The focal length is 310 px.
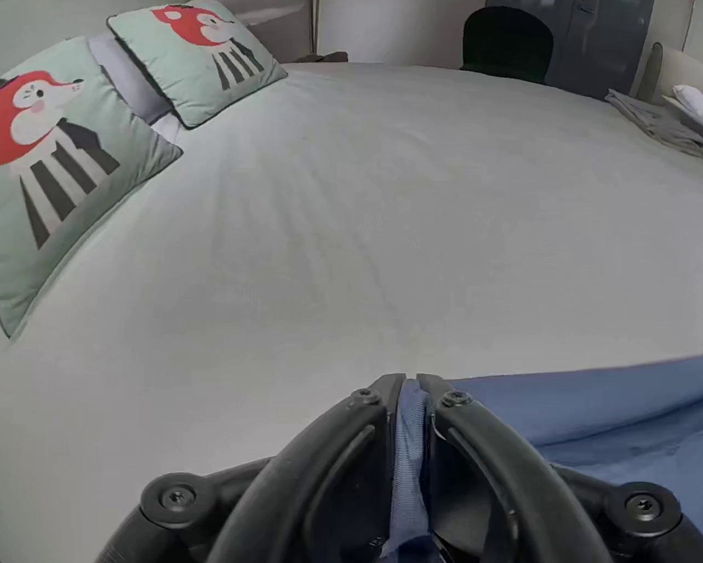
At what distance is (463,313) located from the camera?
0.24 m

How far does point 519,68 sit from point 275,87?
1.23 meters

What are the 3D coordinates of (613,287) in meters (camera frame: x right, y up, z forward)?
(0.260, -0.013, 0.237)

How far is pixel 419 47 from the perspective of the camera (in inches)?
73.59

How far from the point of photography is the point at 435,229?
0.31m

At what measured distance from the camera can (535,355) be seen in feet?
0.69

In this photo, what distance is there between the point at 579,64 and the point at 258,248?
2.83 m

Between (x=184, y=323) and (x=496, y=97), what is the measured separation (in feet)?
2.61

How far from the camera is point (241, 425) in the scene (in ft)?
0.66

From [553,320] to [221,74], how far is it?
2.637 feet

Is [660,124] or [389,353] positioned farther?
[660,124]

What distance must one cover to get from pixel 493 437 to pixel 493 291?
0.691 feet

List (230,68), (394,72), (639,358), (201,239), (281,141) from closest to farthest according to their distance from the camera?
(639,358) < (201,239) < (281,141) < (230,68) < (394,72)

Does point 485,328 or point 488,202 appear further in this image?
point 488,202

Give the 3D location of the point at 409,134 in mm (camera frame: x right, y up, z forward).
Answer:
(89, 245, 472)

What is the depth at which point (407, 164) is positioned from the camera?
0.40 meters

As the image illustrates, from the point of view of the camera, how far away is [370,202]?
350 millimetres

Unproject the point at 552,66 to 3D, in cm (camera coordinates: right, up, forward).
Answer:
(153.1, 172.2, 170.5)

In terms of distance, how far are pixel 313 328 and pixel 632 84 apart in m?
3.17

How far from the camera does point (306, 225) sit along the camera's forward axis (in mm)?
331

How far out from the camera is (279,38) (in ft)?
5.21

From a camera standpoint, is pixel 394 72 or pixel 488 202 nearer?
pixel 488 202

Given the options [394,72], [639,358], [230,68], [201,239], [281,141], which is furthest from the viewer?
[394,72]
